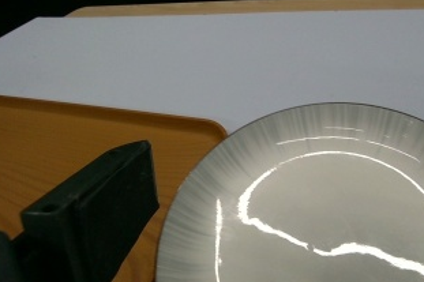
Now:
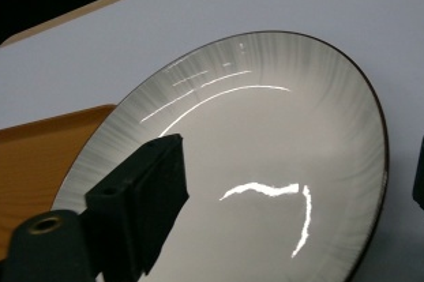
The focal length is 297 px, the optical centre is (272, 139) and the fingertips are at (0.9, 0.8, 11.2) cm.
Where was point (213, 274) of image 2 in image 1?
out of view
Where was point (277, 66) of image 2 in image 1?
[399, 146]
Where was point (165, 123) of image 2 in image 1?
[273, 160]
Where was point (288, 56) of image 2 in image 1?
[415, 142]
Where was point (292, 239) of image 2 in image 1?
out of view
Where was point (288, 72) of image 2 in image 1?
[408, 156]
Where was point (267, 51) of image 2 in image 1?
[394, 130]
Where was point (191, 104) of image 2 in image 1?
[302, 151]
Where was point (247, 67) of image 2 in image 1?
[366, 137]
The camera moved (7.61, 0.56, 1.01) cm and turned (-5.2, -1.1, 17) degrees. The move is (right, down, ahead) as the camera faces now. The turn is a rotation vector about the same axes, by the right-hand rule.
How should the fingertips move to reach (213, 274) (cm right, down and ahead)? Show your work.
Match in image 1: out of view, so can't triangulate
Estimated depth ≈ 13.7 cm
Right of the camera = (x − centre x) × depth ÷ focal length = (213 − 272) × 13.7 ÷ 297 = -2.7 cm
Down from the camera = (y − centre y) × depth ÷ focal length = (274 − 139) × 13.7 ÷ 297 = 6.2 cm
From the fingertips = (right, down, depth) − fingertips = (-2.7, 6.2, 13.7) − (0.9, 0.8, 11.2) = (-3.6, 5.4, 2.5) cm
Between the fingers? no
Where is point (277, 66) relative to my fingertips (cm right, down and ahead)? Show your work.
Match in image 1: (399, 146)
Lens distortion: small
With the camera's turn undone = (399, 146) rotated by (5.2, 1.1, -17) degrees = (399, 80)
Shift in x = 399 − 277 = 122 px
Pixels from centre = 399 − 272 = 127 px
Depth = (focal length × move right − pixels from centre × move ahead) ÷ shift = (297 × 7.61 − 127 × 1.01) ÷ 122 = (2260.17 − 128.27) ÷ 122 = 2131.9 ÷ 122 = 17.5 cm
Right of the camera = (x − centre x) × depth ÷ focal length = (277 − 272) × 17.5 ÷ 297 = 0.3 cm
Down from the camera = (y − centre y) × depth ÷ focal length = (66 − 139) × 17.5 ÷ 297 = -4.3 cm
From the fingertips = (right, down, depth) − fingertips = (0.3, -4.3, 17.5) − (0.9, 0.8, 11.2) = (-0.6, -5.1, 6.3) cm
Between the fingers? no
